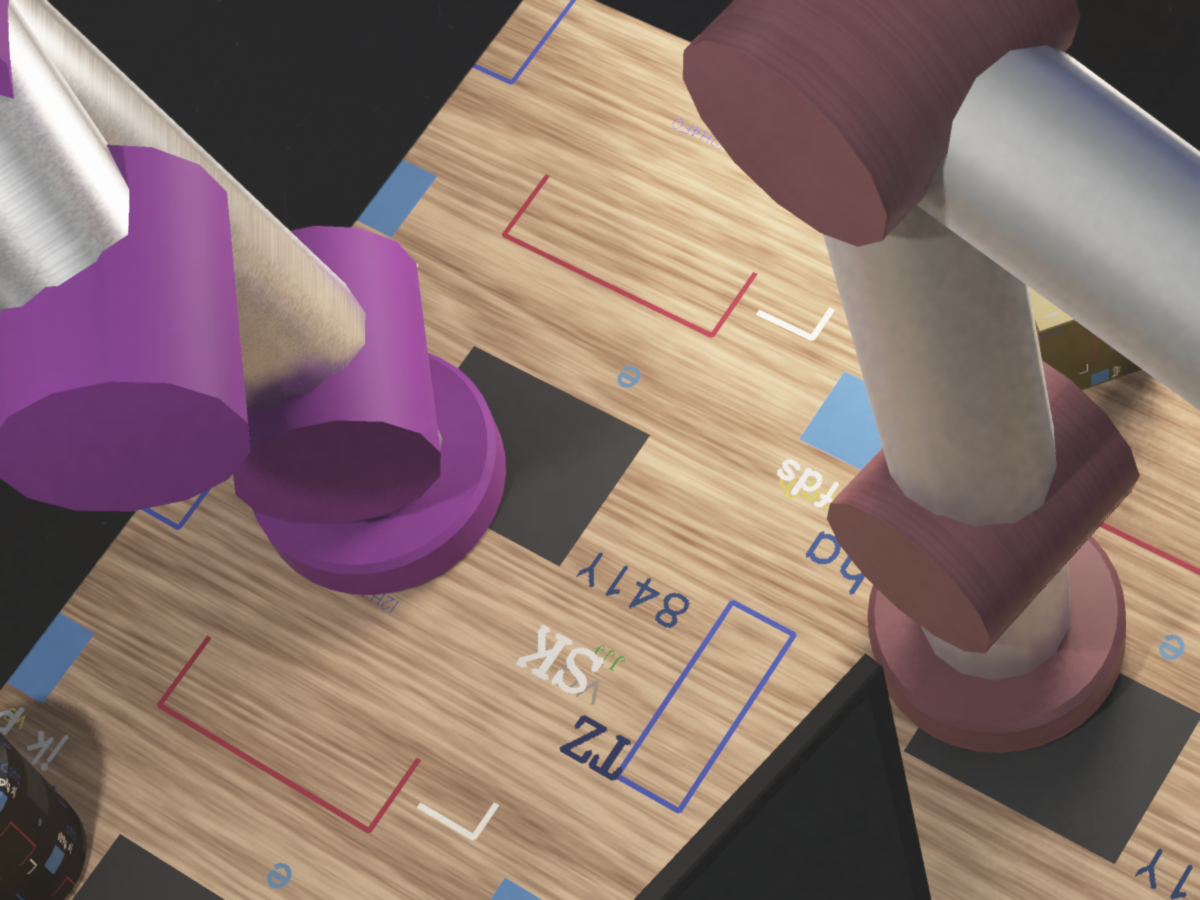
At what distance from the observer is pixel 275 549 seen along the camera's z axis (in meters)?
1.558

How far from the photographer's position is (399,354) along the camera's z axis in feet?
4.688

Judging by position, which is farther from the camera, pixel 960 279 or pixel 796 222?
pixel 796 222

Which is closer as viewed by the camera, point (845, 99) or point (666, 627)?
point (845, 99)

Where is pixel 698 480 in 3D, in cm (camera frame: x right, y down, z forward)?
(5.4, 1.7, 153.9)

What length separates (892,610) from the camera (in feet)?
4.740

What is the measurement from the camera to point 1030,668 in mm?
1412

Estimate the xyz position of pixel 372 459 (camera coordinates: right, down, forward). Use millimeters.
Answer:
(-117, 5, 1429)

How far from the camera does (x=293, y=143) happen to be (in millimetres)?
2798

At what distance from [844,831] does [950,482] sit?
0.836 feet

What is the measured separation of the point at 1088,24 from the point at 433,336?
1.276m

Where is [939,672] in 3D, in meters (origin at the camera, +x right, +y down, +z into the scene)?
(0.174, 0.114, 1.424)

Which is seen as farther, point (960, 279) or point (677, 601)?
point (677, 601)

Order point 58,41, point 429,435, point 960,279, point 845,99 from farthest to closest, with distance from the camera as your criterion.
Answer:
point 429,435, point 58,41, point 960,279, point 845,99

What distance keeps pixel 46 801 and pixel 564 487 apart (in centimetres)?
33.1

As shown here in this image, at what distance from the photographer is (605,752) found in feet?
4.834

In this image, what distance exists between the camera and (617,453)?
5.104ft

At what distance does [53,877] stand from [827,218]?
639mm

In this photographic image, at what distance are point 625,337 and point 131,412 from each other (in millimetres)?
497

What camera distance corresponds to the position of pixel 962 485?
1235 mm

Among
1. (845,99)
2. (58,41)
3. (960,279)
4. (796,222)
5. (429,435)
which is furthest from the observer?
(796,222)

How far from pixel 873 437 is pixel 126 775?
44.8 cm

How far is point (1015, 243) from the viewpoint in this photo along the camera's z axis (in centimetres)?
102.3
